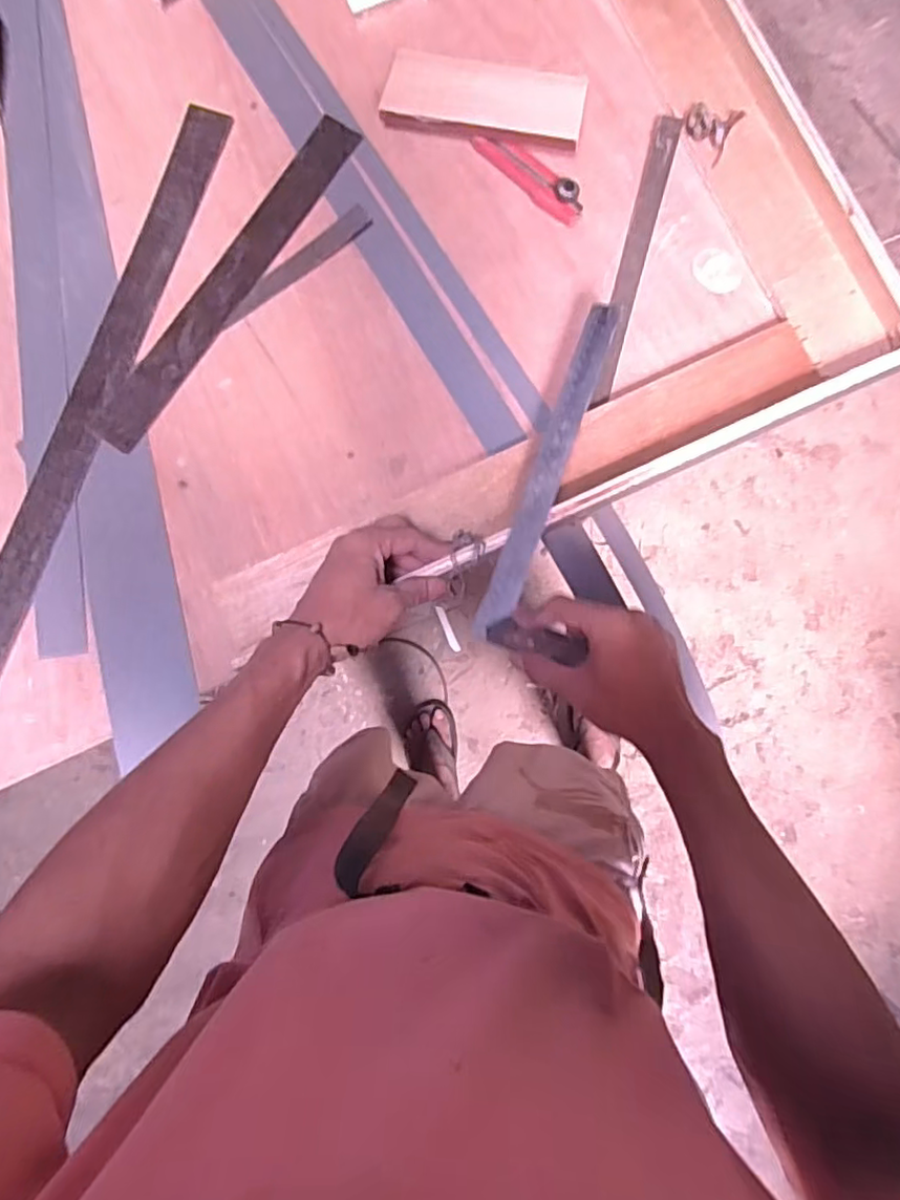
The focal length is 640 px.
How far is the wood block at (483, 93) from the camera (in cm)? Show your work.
Edge pixels: (385, 82), (584, 113)
True size ~ 19.0 cm
Apparent size = sqrt((584 - 385)**2 + (113 - 82)**2) = 201 px
Depth = focal length * true size / apparent size = 640 * 19.0 / 201 = 60.5 cm
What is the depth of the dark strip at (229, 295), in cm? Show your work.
Edge pixels: (347, 126), (107, 443)
True size ~ 37.2 cm
Apparent size = sqrt((347 - 107)**2 + (443 - 126)**2) = 398 px
Depth = focal length * true size / apparent size = 640 * 37.2 / 398 = 59.8 cm
